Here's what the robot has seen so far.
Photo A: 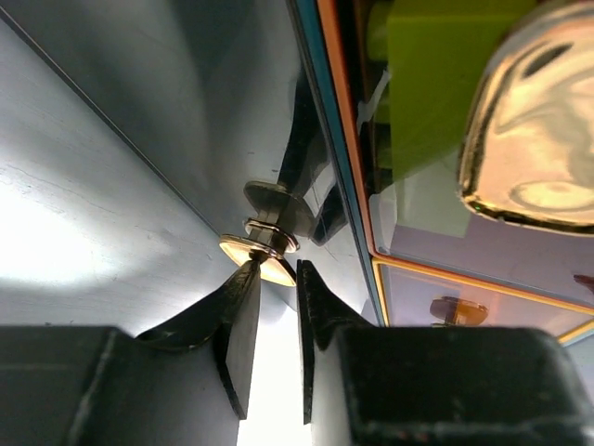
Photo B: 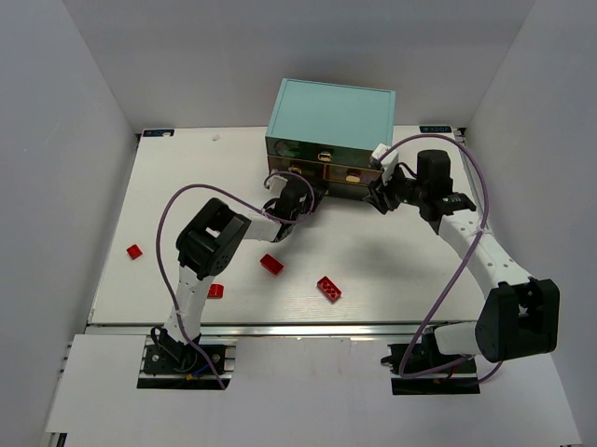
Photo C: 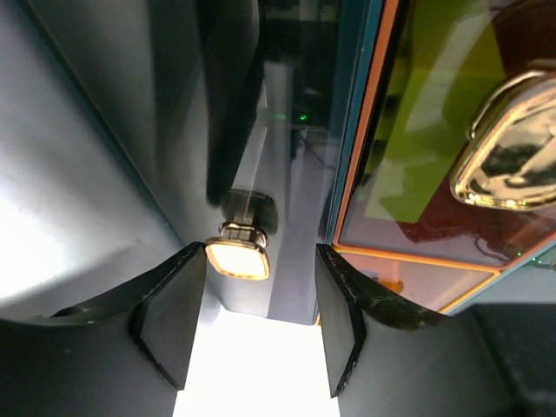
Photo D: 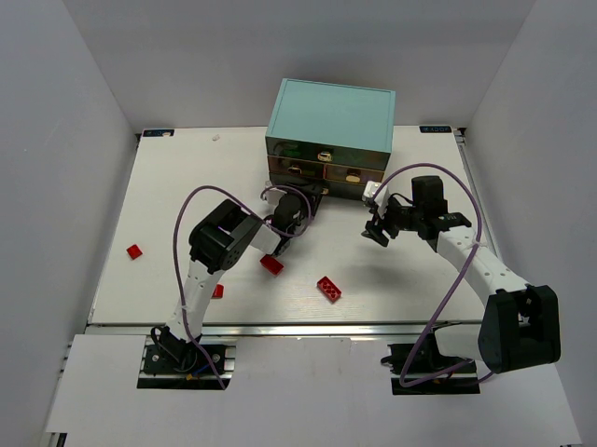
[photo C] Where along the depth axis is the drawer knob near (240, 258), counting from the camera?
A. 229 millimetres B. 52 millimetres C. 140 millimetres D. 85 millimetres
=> C.
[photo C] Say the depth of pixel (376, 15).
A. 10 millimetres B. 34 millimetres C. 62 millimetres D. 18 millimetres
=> C.
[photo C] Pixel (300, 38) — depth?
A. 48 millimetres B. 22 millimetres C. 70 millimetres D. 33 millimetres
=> C.
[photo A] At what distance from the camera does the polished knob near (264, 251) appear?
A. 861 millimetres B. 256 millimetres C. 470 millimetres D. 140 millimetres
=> D.
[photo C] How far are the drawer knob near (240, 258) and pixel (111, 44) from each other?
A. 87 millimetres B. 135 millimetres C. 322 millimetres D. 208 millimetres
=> A.
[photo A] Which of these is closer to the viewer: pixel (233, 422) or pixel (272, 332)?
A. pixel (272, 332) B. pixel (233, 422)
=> B.
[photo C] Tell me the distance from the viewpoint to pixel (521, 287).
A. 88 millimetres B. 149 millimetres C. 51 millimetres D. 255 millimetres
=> B.
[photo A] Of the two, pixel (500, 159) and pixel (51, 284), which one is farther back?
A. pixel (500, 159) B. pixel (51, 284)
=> B.
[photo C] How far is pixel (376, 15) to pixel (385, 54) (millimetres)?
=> 8 millimetres
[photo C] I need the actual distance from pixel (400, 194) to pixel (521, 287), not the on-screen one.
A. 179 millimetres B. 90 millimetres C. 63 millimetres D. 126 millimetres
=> B.
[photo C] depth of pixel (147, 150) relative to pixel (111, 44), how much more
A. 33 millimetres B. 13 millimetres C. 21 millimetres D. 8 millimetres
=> A.
